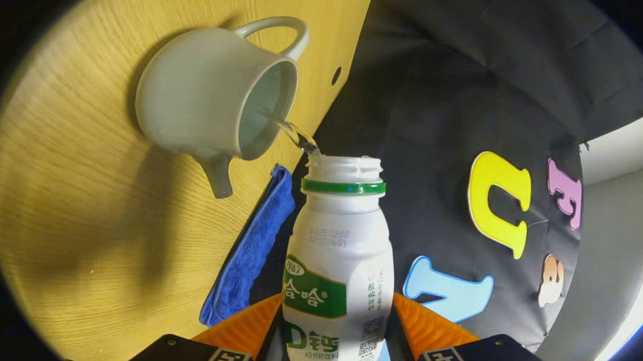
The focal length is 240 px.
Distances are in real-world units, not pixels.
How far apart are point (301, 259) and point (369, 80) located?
1.959 feet

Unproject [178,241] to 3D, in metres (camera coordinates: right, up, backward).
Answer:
(-0.128, -0.059, -0.175)

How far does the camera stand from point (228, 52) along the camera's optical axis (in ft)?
0.251

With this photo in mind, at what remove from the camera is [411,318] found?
9.2 cm

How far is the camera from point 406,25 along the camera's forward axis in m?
0.510

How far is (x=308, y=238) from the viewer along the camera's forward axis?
0.316ft

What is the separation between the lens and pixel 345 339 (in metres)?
0.087

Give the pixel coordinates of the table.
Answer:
[82, 233]

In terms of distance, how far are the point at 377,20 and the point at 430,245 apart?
27.17 inches

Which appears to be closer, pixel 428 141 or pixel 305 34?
pixel 305 34

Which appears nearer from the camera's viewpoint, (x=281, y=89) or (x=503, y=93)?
(x=281, y=89)

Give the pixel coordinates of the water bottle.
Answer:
(336, 277)

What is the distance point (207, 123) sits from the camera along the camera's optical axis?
0.261ft

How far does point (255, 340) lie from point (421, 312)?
0.083 meters

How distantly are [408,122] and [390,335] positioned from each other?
0.596m

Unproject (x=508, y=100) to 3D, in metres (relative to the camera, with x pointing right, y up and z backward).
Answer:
(0.645, 0.335, -0.589)

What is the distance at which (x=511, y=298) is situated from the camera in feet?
1.429

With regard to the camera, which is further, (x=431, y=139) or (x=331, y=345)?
(x=431, y=139)

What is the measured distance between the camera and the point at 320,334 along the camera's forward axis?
0.293 feet

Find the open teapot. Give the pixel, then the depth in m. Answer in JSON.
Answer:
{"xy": [215, 108], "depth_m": 0.077}

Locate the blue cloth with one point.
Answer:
(248, 255)
